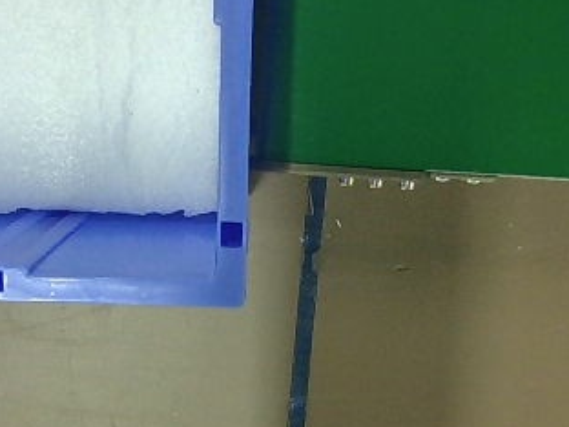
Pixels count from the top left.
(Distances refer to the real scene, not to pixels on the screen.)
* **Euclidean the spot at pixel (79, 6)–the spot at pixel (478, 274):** 25.4 cm
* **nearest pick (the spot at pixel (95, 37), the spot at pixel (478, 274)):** the spot at pixel (95, 37)
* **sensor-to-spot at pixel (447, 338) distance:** 47.7 cm
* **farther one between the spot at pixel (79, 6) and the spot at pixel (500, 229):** the spot at pixel (500, 229)
